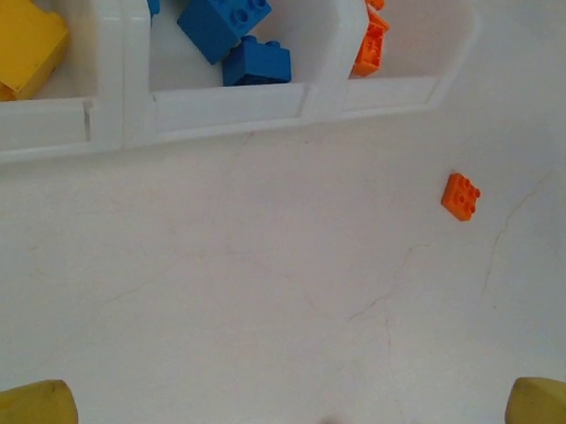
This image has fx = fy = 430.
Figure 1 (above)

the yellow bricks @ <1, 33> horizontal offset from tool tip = 12.2 centimeters to the left
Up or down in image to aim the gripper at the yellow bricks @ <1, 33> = up
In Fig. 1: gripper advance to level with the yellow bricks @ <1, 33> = 13.2 centimeters
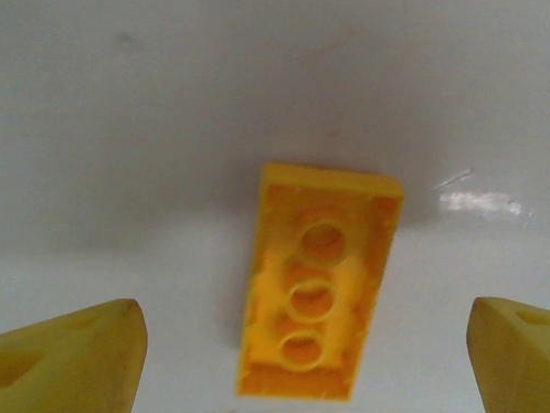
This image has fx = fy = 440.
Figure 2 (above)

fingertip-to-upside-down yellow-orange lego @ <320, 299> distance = 1.5 centimeters
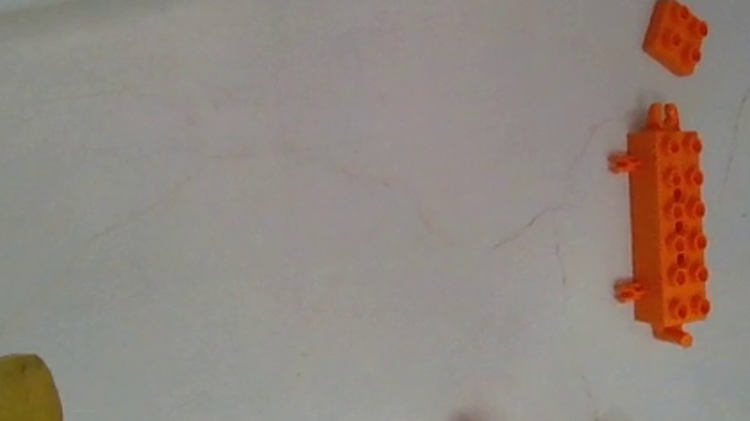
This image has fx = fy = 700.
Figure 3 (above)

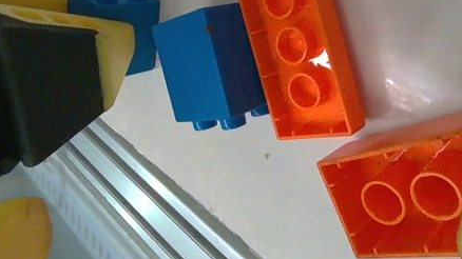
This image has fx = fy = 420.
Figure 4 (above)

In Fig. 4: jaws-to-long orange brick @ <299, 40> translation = 1.5 centimeters to the right; 1.9 centimeters up; 6.1 centimeters forward
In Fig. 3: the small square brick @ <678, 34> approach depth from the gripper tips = 28.3 centimeters
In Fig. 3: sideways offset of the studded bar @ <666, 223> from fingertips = 13.1 centimeters to the right
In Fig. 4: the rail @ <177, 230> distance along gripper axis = 10.3 centimeters
